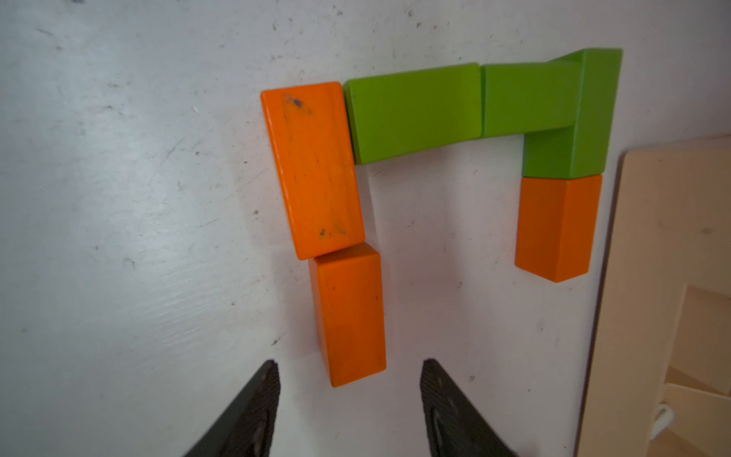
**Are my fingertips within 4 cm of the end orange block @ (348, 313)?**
yes

